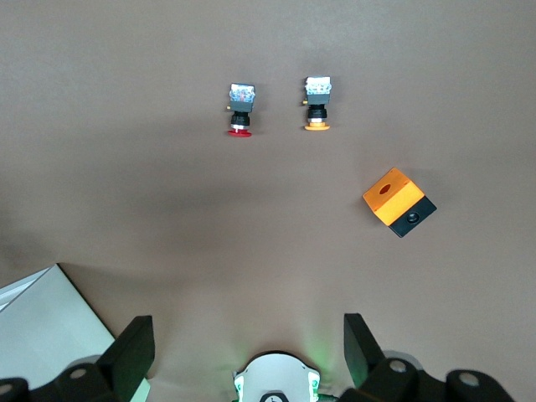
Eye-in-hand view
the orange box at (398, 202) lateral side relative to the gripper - right
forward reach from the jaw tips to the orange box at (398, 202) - 320 mm
